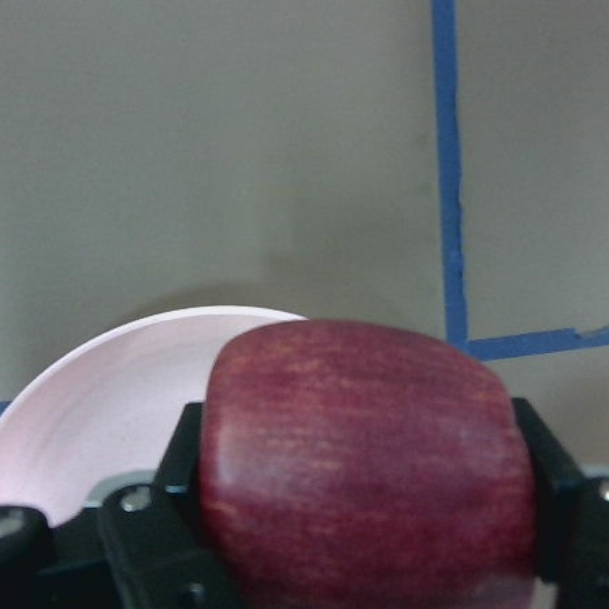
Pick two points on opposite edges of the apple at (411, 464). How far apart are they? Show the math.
True size ≈ 6.4 cm
Opposite edges: (200, 464), (530, 464)
Size in the image = 530 - 200 = 330 px
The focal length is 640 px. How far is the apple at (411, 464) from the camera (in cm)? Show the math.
Distance = focal length · true size / size in the image = 640 · 6.4 / 330 = 12.4 cm
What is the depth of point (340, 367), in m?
0.13
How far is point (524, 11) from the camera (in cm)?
26.6
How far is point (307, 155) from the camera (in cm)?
26.3
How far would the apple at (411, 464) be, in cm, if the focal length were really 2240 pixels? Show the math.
Distance = focal length · true size / size in the image = 2240 · 6.4 / 330 = 43.4 cm
